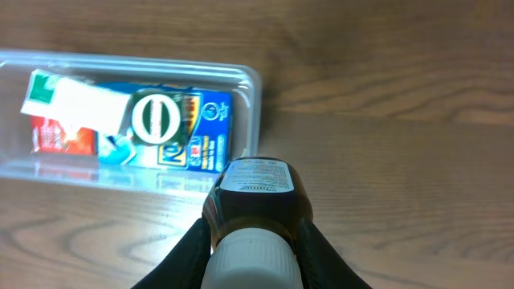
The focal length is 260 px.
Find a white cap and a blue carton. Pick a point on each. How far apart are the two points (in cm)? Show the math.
White cap: pixel (252, 263), depth ≈ 6.9 cm
Blue carton: pixel (202, 156), depth ≈ 32.7 cm
Gap across the image ≈ 6.6 cm
Depth gap = 32.7 − 6.9 = 25.8 cm
Total distance = √(gap across the image² + depth gap²) = √(6.6² + 25.8²) = 26.6 cm
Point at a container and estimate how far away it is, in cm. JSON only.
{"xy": [75, 169], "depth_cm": 35.4}
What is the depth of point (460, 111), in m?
0.320
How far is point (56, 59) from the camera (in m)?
0.364
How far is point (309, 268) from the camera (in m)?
0.073
